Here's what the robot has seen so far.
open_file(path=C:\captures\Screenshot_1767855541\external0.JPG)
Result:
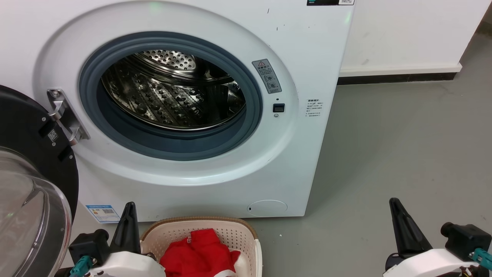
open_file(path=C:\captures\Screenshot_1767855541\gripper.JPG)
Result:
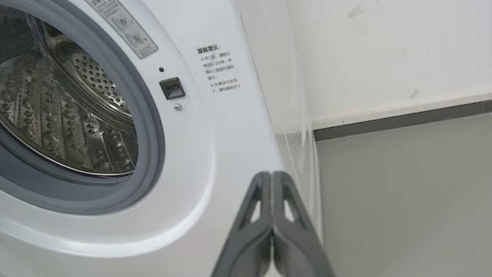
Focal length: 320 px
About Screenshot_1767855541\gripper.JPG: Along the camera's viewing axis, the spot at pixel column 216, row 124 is 361 millimetres out.
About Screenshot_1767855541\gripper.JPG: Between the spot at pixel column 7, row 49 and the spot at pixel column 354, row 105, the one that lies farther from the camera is the spot at pixel column 354, row 105.
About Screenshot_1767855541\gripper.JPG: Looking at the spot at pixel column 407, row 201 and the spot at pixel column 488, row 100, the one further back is the spot at pixel column 488, row 100.
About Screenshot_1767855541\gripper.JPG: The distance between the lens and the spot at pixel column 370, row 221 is 727 millimetres.
